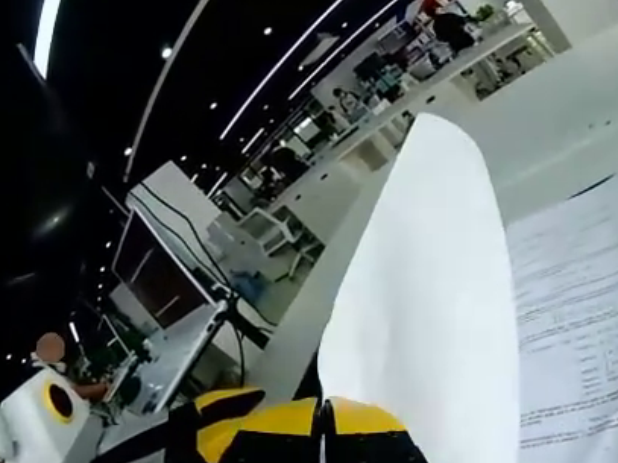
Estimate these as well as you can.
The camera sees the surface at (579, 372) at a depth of 13.8 cm.
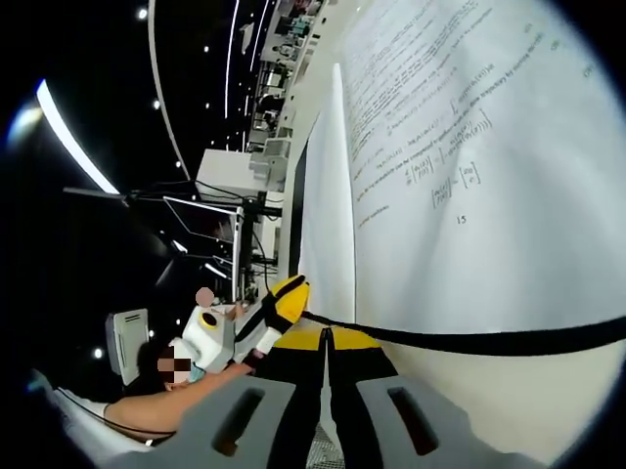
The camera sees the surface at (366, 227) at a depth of 11.2 cm.
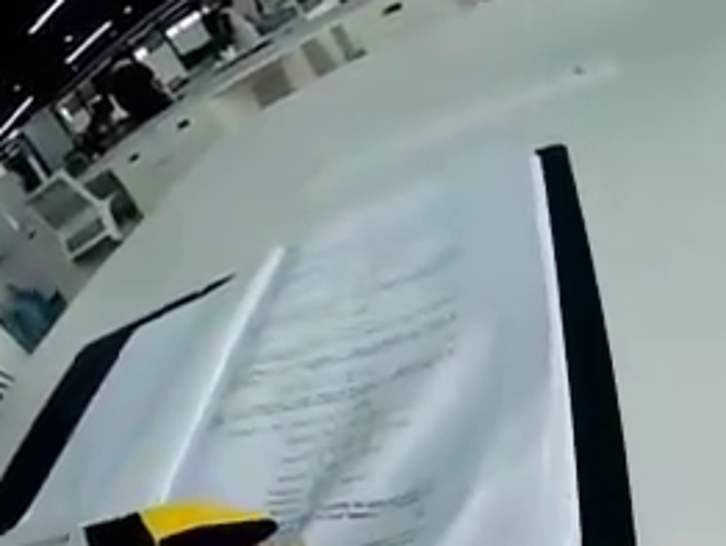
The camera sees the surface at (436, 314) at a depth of 25.6 cm.
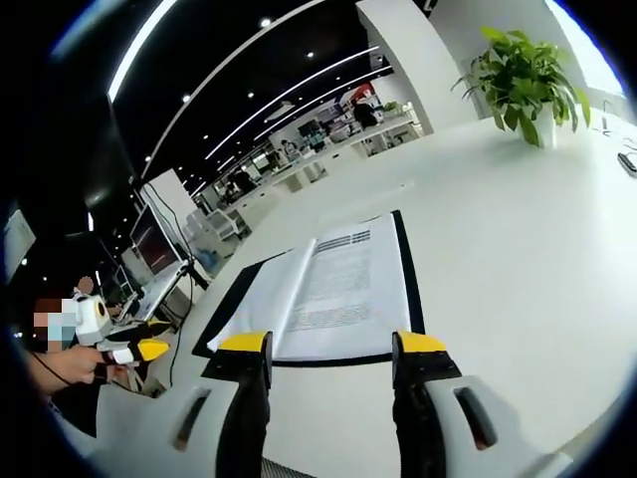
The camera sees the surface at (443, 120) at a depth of 204.1 cm.
